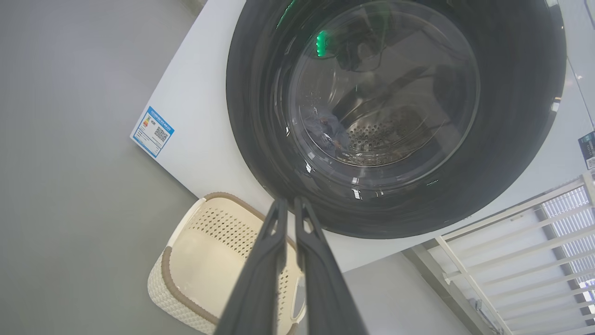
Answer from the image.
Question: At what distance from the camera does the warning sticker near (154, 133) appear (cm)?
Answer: 47.9 cm

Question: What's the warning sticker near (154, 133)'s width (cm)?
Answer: 6.9 cm

